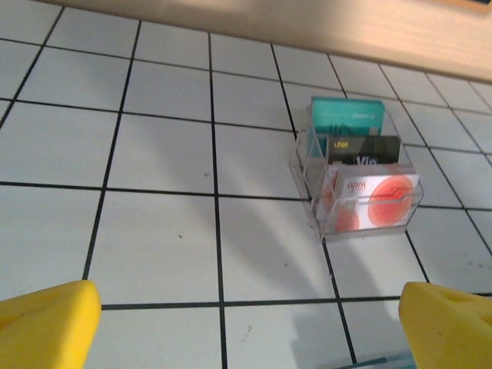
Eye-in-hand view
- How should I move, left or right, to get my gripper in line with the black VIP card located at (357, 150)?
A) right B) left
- A)
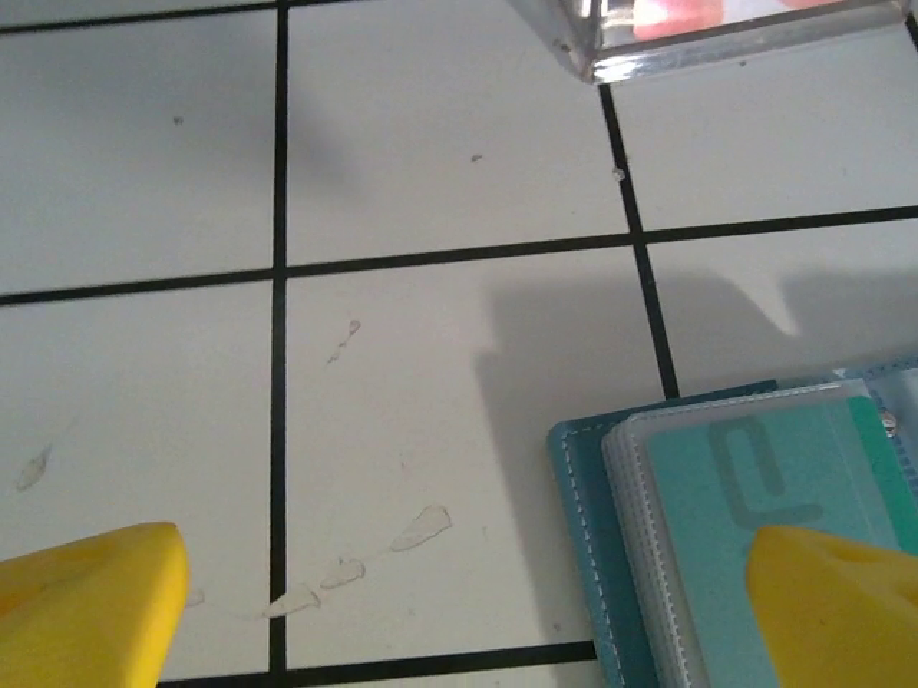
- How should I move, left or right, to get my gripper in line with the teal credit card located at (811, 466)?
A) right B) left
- A)
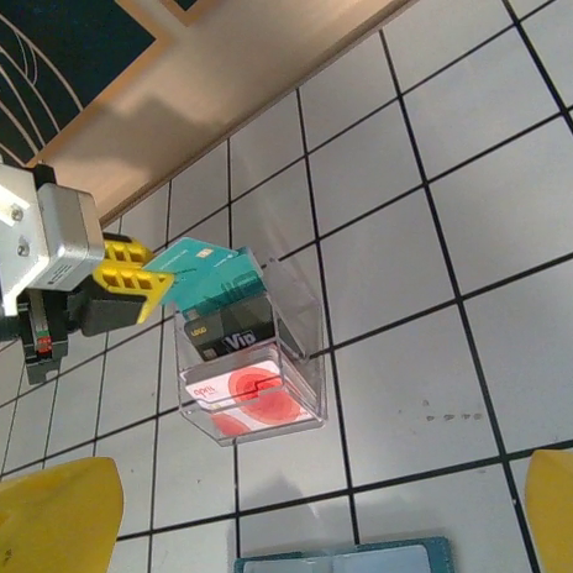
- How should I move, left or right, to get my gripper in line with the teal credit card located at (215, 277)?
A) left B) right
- A)
